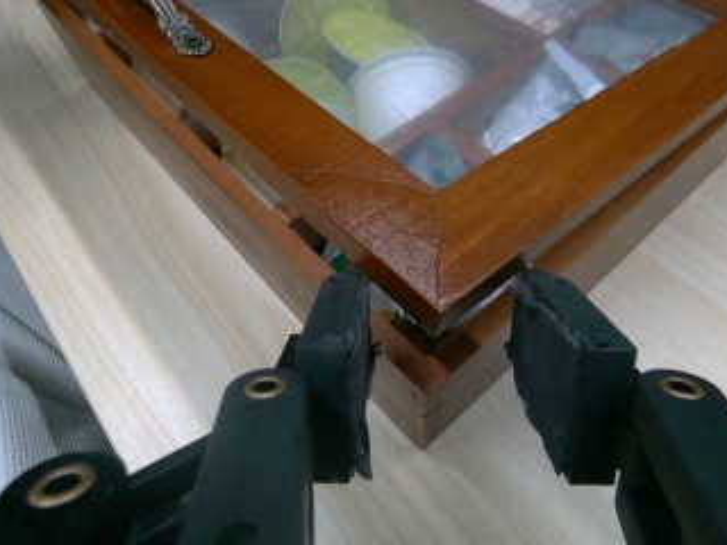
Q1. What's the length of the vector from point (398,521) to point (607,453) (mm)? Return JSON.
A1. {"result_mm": 86}

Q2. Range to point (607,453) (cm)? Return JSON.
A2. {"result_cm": 7.2}

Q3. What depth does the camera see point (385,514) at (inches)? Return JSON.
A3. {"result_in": 5.6}

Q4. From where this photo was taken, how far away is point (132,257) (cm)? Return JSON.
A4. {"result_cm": 20.1}

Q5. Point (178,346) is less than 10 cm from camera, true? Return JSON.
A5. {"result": false}

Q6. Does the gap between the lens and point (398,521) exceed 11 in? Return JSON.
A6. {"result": false}

